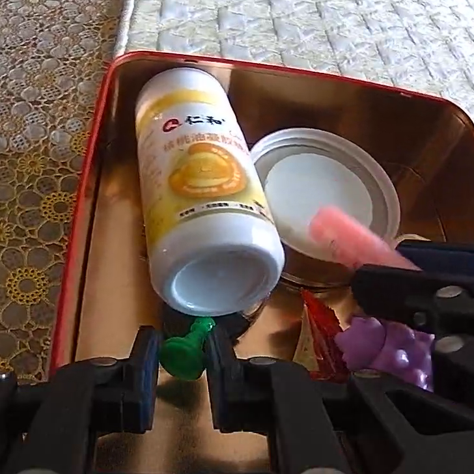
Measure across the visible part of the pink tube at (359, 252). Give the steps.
True size ≈ 1.7 cm
Opposite edges: (348, 269), (373, 232)
Size in the image = √((373 − 348)² + (269 − 232)²) = 45 px
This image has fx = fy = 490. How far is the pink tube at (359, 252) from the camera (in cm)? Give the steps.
Depth = focal length × true size ÷ size in the image = 490 × 1.7 ÷ 45 = 18.5 cm
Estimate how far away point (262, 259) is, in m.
0.153
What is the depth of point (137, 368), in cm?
10.4
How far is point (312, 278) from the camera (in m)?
0.197
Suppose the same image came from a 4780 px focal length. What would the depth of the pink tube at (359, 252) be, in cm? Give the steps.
Depth = focal length × true size ÷ size in the image = 4780 × 1.7 ÷ 45 = 180.6 cm
